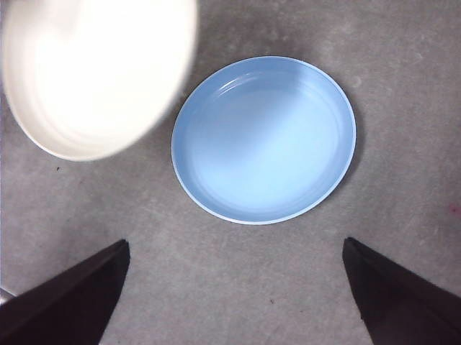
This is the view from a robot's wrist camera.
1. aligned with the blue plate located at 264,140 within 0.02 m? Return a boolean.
False
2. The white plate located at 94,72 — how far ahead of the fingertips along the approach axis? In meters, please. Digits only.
0.212
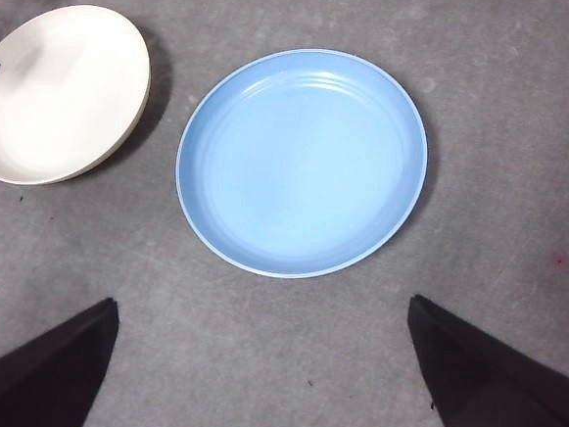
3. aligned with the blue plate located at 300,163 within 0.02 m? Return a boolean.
False
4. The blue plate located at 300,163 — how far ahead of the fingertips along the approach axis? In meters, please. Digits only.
0.256
